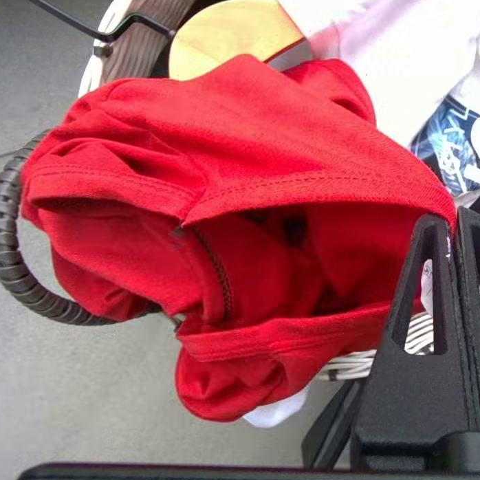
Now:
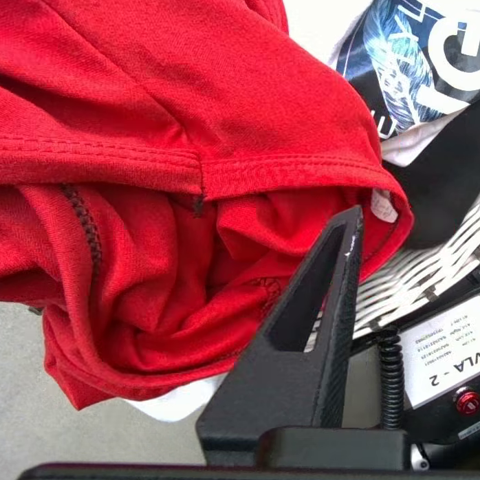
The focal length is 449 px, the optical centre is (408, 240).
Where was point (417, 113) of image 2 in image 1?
[465, 184]
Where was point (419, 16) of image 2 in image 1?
[464, 116]
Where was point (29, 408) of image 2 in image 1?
[86, 444]
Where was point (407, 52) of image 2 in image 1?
[457, 141]
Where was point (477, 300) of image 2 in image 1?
out of view
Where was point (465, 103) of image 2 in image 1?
out of view
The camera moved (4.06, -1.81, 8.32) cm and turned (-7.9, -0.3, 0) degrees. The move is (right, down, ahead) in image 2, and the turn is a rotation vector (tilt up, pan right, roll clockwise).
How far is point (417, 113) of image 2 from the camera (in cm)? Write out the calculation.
In image 1: (465, 184)
Lens distortion: small
With the camera's turn undone = (465, 184) rotated by (7.9, 0.3, 0) degrees = (469, 120)
Parallax in x = 469 - 417 = 52 px
Pixels from centre = 469 - 408 = 61 px
Depth = (focal length * move right - pixels from centre * move ahead) / parallax = (449 * 4.06 - 61 * 8.32) / 52 = (1822.94 - 507.52) / 52 = 1315.42 / 52 = 25.3 cm
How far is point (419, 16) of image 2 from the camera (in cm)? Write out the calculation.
In image 1: (464, 116)
Lens distortion: small
With the camera's turn undone = (464, 116) rotated by (7.9, 0.3, 0) degrees = (469, 46)
Parallax in x = 469 - 419 = 50 px
Pixels from centre = 469 - 408 = 61 px
Depth = (focal length * move right - pixels from centre * move ahead) / parallax = (449 * 4.06 - 61 * 8.32) / 50 = (1822.94 - 507.52) / 50 = 1315.42 / 50 = 26.3 cm
